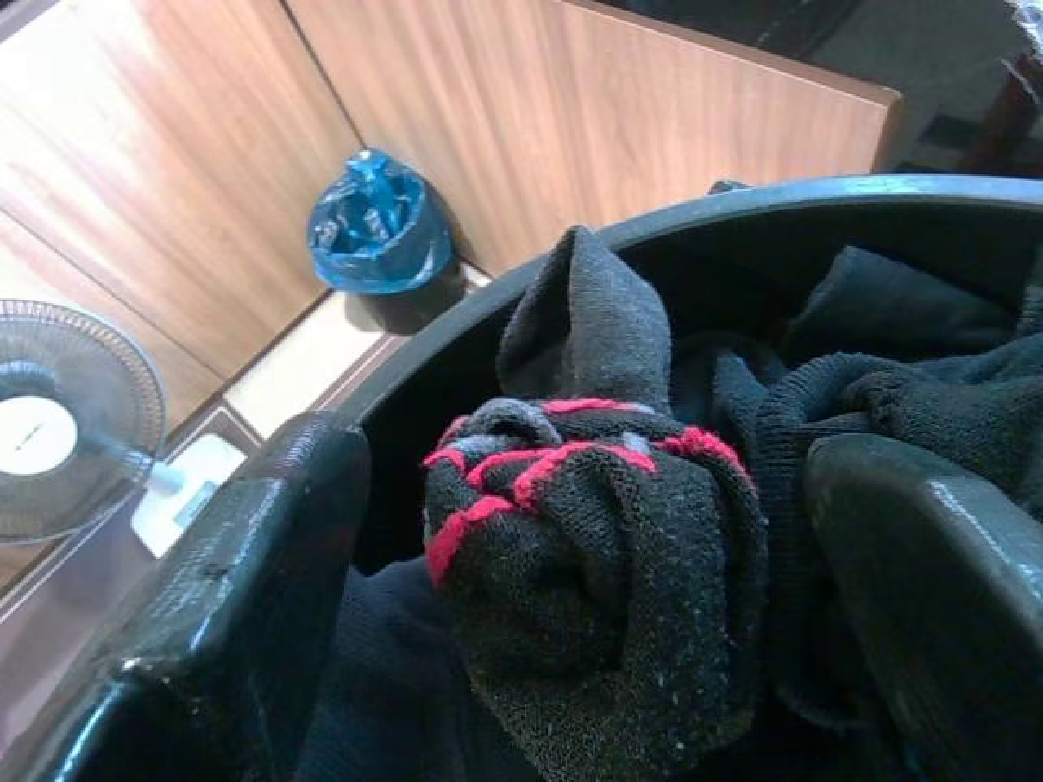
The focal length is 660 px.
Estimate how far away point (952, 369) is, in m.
0.150
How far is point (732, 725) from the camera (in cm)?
8.8
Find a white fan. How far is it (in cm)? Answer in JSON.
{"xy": [49, 430], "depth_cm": 82.2}
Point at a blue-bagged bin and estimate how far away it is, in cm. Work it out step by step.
Pixel: (378, 220)
Endpoints: (354, 292), (431, 194)
Apparent span = √((431 - 354)² + (292 - 194)²) = 125 px
Physical span ≈ 21.5 cm
Distance = focal length · physical span / apparent span = 660 · 21.5 / 125 = 113.5 cm
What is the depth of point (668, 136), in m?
0.619
